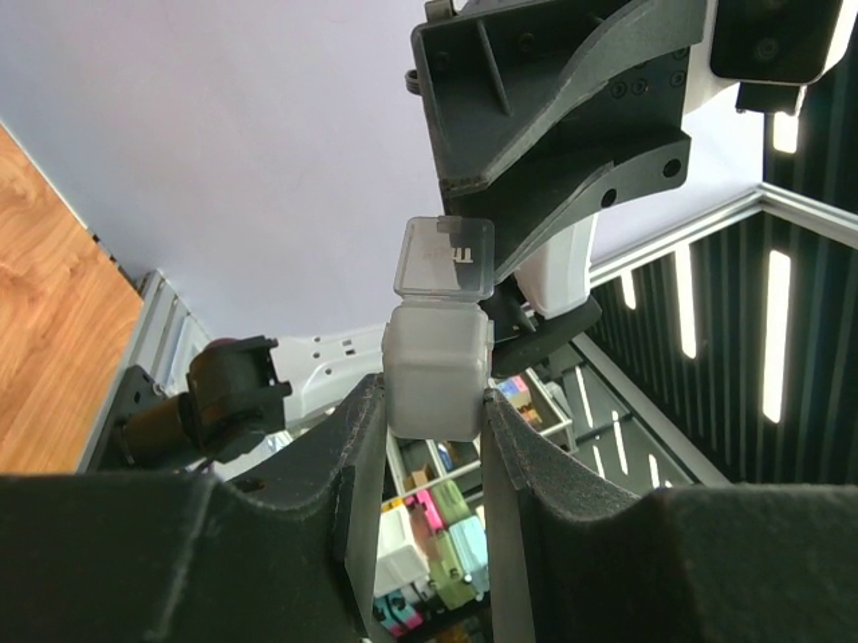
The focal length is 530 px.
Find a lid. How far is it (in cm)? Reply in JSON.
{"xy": [448, 251], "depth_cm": 15.2}
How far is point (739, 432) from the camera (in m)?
3.561
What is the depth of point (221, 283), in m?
0.736
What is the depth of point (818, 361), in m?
2.707
